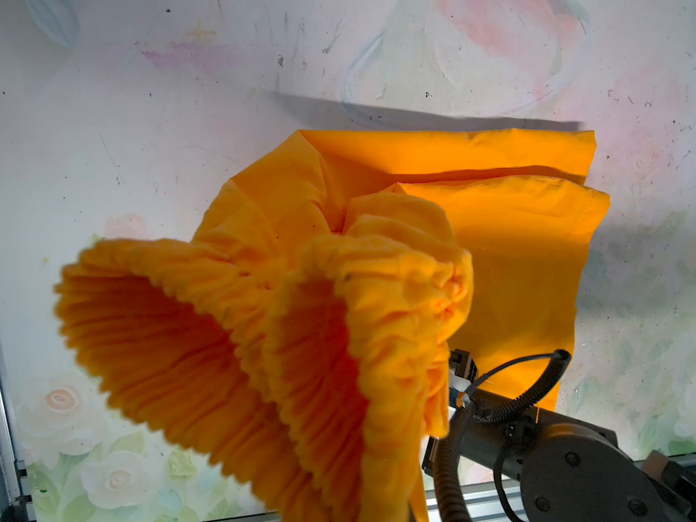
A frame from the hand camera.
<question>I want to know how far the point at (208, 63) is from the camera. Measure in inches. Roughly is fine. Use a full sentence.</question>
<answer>In this image, the depth of the point at (208, 63) is roughly 10in.</answer>
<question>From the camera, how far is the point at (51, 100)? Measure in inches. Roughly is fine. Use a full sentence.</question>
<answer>The distance from the camera to the point at (51, 100) is 10in.</answer>
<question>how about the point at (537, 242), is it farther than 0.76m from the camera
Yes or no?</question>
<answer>no</answer>
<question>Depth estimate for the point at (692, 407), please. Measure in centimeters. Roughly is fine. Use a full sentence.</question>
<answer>The z-distance from the camera to the point at (692, 407) is 44cm.</answer>
